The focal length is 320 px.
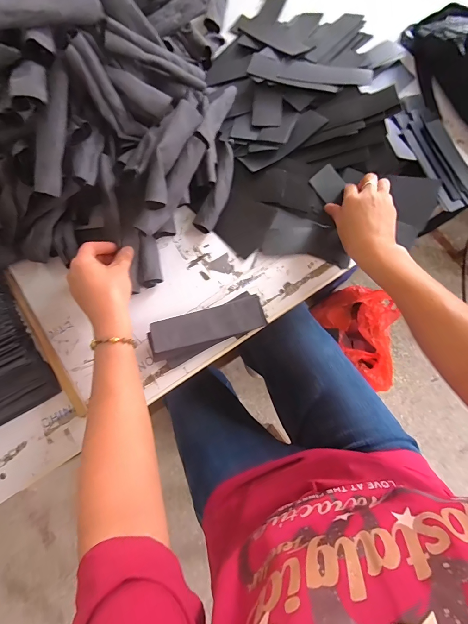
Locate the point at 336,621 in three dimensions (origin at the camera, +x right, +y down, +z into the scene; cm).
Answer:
(6.5, 19.8, 20.8)

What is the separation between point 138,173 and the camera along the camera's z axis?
1.325 ft

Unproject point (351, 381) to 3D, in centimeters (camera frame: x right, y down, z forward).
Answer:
(18.3, 10.8, 50.8)

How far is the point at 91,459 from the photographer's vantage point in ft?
1.031

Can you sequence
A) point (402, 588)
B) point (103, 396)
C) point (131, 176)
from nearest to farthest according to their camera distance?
point (402, 588)
point (103, 396)
point (131, 176)

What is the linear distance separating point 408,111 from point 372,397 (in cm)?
47.8

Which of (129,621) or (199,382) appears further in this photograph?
(199,382)

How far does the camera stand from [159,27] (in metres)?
0.478

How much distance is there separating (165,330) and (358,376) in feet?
1.040

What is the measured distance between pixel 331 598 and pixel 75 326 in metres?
0.427

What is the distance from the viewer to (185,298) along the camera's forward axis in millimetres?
484

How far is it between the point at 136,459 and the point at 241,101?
556 millimetres

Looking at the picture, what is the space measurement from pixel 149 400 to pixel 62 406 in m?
0.117

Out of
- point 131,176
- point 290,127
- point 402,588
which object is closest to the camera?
point 402,588

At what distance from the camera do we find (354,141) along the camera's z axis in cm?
49.9

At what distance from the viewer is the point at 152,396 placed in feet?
1.472

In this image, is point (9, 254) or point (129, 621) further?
point (9, 254)

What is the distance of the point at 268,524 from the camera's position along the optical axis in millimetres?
337

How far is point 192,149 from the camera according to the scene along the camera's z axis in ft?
1.433

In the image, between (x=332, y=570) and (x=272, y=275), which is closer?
(x=332, y=570)

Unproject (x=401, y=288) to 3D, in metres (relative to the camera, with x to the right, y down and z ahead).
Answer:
(0.209, -0.029, 0.408)

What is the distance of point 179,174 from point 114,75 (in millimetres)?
141

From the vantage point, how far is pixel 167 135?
16.15 inches
